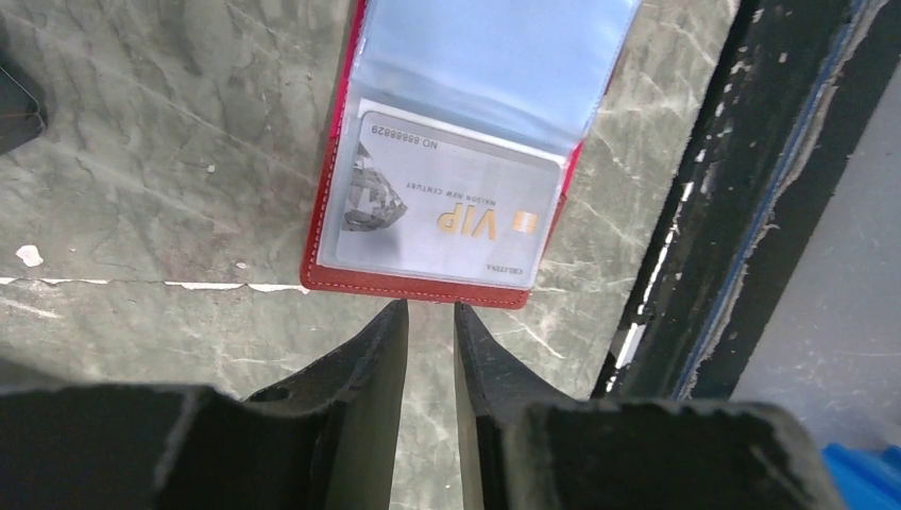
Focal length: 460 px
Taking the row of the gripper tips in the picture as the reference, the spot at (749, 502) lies below it.
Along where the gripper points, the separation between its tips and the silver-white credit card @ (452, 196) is 4.9 centimetres.
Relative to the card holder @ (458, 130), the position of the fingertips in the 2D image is lower.
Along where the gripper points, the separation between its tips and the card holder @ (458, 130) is 6.3 centimetres.
